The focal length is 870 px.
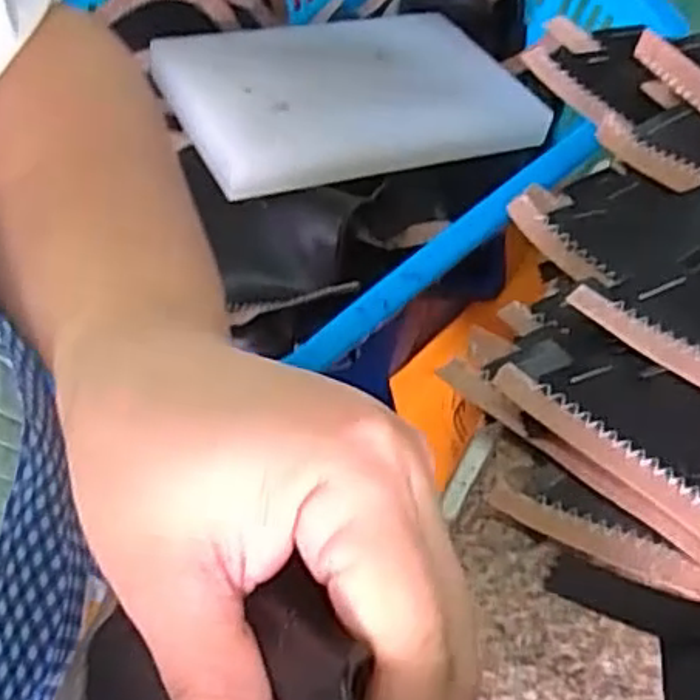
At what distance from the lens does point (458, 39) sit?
84.0 centimetres

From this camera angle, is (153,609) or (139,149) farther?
(139,149)

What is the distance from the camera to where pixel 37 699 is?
0.795ft

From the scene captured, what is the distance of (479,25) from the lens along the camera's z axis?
86.8cm

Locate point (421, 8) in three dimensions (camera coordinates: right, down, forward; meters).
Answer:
(0.073, -0.351, 0.889)

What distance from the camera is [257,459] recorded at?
0.17 m

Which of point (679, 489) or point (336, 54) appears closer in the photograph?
point (679, 489)

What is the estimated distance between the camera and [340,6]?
930 millimetres

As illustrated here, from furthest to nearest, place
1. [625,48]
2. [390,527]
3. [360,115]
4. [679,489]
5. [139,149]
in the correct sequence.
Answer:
[360,115], [625,48], [679,489], [139,149], [390,527]

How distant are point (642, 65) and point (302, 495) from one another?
0.45 metres

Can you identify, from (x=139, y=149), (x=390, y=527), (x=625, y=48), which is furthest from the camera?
(x=625, y=48)

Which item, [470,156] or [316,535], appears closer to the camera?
[316,535]

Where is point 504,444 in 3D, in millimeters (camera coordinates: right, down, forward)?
(72, 44, 410)

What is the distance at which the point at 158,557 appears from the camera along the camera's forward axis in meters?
0.17

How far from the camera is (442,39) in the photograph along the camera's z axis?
83.4 cm

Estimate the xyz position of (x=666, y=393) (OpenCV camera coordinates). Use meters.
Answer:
(0.137, 0.019, 0.384)

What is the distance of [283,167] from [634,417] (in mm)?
383

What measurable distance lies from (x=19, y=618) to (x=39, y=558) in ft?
0.06

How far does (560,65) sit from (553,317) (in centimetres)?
21.7

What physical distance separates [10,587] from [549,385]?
24.4 cm

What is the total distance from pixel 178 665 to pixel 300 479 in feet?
0.14

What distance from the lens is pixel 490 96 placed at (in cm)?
76.0

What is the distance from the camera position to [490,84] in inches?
30.62
